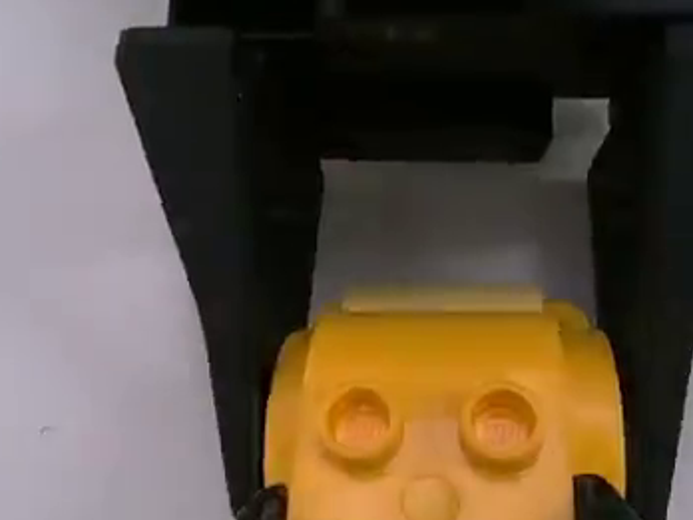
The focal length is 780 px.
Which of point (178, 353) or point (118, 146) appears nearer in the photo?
point (178, 353)

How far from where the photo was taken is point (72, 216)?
0.192 m

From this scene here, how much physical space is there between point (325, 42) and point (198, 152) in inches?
0.98

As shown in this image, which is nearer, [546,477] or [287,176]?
[546,477]

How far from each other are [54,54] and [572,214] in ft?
0.496

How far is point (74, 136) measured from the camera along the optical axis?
0.207m

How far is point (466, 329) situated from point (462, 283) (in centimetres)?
6.5

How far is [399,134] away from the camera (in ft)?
0.492

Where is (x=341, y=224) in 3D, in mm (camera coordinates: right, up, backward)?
(-1, 8, -178)

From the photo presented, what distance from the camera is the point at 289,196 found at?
13.4 centimetres

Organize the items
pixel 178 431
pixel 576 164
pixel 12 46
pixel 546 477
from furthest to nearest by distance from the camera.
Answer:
1. pixel 12 46
2. pixel 576 164
3. pixel 178 431
4. pixel 546 477

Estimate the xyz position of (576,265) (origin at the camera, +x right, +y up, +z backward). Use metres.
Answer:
(0.049, -0.001, -0.162)

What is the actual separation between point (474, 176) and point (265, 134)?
0.071 m

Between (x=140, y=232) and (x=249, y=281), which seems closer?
(x=249, y=281)

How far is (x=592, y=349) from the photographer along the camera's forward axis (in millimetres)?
109

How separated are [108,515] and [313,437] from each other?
75 millimetres

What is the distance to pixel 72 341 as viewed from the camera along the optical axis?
0.172 metres

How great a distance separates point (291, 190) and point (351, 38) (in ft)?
0.101

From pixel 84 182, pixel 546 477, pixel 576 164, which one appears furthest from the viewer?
pixel 84 182

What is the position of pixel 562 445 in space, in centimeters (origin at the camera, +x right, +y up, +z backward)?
(2.5, -2.1, -8.8)

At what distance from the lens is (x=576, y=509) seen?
0.275 feet

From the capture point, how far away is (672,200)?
4.11 inches

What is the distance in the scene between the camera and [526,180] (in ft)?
0.578
